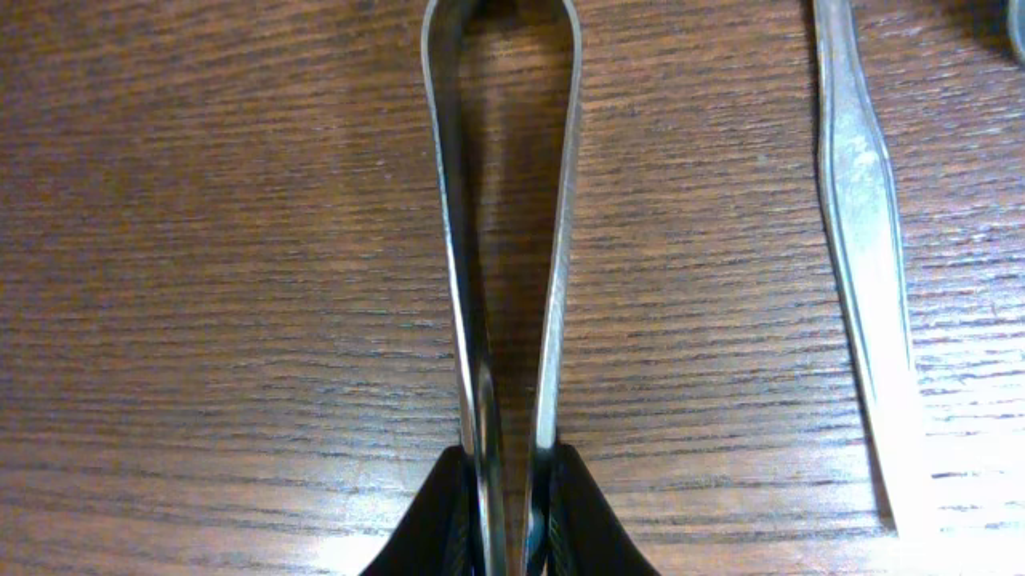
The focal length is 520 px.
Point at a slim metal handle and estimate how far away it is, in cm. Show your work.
Position in the image: (856, 176)
Endpoints: (836, 273), (902, 262)
Span in the image = sqrt((902 - 836)^2 + (273 - 262)^2) = 67 px
True span: about 1.0 cm
Depth = focal length * true span / span in the image = 520 * 1.0 / 67 = 7.8 cm
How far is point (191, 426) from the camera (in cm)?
10.7
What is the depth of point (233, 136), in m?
0.091
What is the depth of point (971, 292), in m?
0.082
